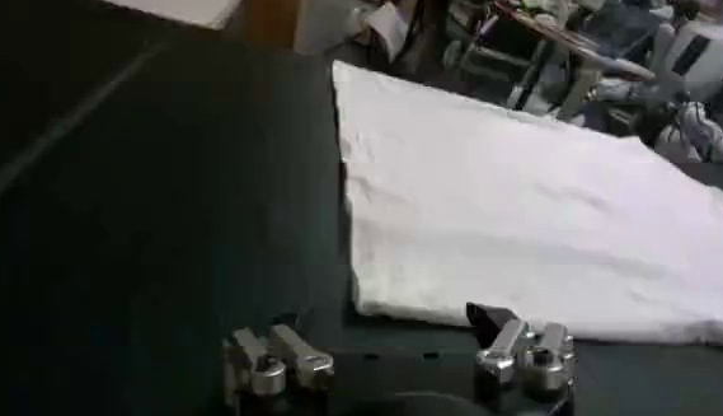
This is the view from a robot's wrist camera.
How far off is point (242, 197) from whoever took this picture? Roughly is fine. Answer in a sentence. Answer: Seen from the camera, point (242, 197) lies at a depth of 34 cm.
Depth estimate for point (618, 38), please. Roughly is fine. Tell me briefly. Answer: By my estimate, point (618, 38) is 185 cm from the camera.
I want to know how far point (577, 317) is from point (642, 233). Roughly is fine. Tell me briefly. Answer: From point (577, 317) to point (642, 233) it is 20 cm.
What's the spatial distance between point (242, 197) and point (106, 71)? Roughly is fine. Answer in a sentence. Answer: Taking depth into account, point (242, 197) and point (106, 71) are 25 cm apart.
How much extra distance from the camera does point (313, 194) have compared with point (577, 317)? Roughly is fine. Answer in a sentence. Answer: Relative to the camera, point (313, 194) is deeper than point (577, 317) by 6 cm.
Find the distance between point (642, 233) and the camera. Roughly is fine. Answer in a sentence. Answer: The estimated depth of point (642, 233) from the camera is 44 cm.
